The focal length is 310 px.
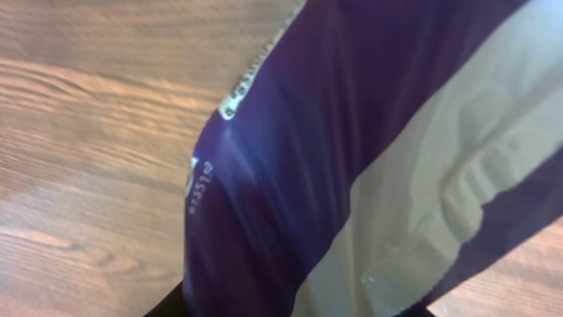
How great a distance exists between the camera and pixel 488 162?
158 millimetres

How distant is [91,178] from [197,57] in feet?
0.455

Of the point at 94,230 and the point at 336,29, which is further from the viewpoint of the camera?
the point at 94,230

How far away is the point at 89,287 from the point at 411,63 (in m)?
0.349

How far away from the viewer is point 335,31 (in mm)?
148

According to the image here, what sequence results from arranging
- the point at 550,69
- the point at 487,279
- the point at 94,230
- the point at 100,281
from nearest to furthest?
the point at 550,69 < the point at 487,279 < the point at 94,230 < the point at 100,281

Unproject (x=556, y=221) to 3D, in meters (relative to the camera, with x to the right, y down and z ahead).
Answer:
(0.149, 0.034, 0.160)

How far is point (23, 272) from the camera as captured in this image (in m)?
0.325

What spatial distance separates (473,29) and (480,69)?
0.062 ft

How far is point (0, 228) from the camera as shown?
0.980 ft

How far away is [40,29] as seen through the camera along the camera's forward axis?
0.626 ft

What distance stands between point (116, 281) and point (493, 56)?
34.0cm

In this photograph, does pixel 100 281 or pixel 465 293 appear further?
pixel 100 281

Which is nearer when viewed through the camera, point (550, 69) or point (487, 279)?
point (550, 69)

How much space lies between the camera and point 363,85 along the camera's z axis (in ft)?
0.512

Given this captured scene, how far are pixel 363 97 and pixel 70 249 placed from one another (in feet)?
0.974

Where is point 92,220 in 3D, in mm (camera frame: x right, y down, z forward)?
(-160, 53, 259)

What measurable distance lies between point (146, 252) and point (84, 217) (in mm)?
61

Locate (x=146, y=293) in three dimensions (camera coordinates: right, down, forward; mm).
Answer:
(-127, 126, 286)

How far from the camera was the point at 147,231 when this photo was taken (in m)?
0.247

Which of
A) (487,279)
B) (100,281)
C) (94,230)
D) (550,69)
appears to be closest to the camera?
(550,69)

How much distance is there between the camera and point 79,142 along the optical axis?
224mm

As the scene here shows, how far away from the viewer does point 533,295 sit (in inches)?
7.21
